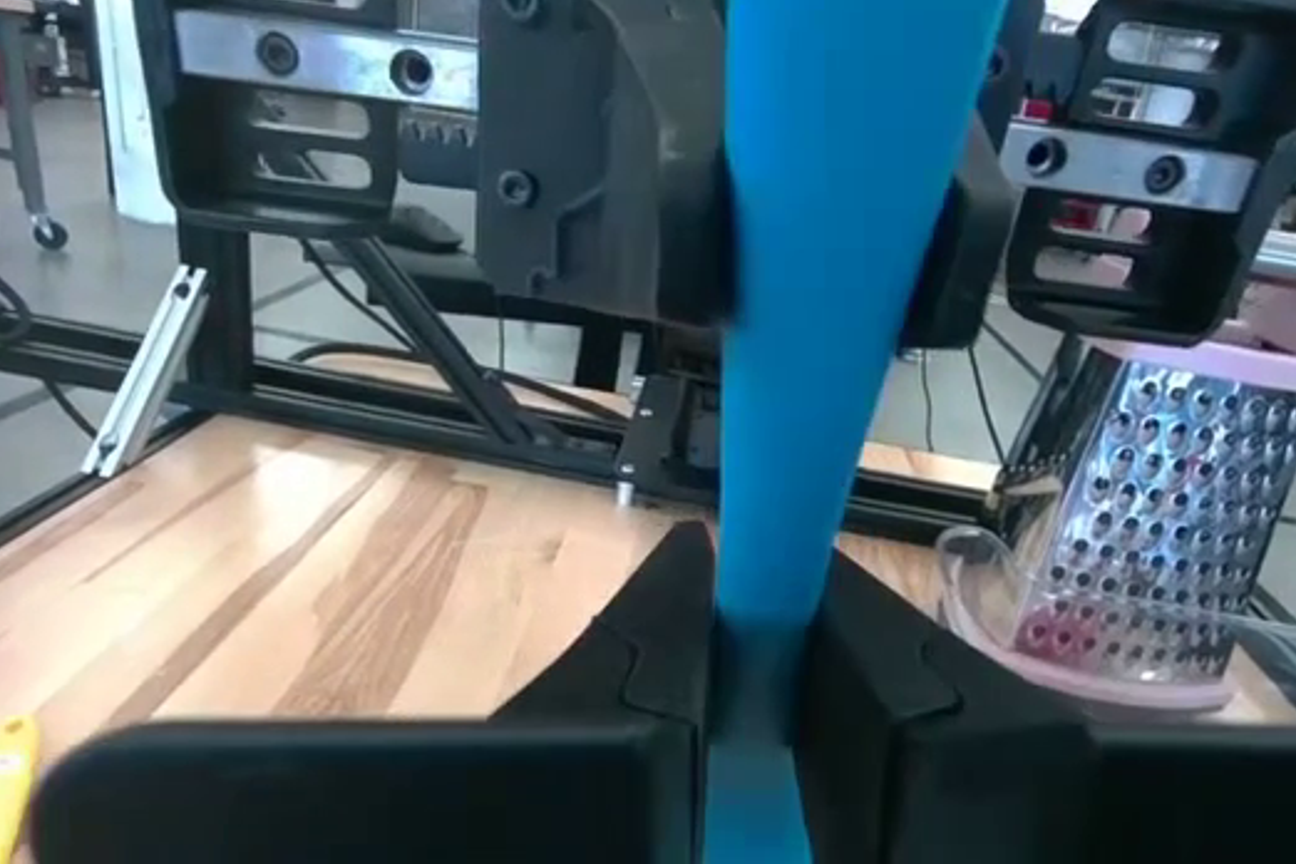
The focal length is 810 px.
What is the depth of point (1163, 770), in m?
0.034
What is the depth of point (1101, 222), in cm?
14.4
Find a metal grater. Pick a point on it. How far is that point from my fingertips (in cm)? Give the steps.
Where the fingertips would meet: pixel (744, 557), depth ≈ 10.9 cm
Metal grater: pixel (1143, 490), depth ≈ 40.2 cm
Ahead = object depth - fingertip depth = 40.2 - 10.9 = 29.3 cm
Right of the fingertips ≈ 22.9 cm
Down from the fingertips ≈ 1.7 cm
Distance = √(ahead² + right² + down²) = √(29.3² + 22.9² + 1.7²) = 37.2 cm
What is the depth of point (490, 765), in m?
0.034
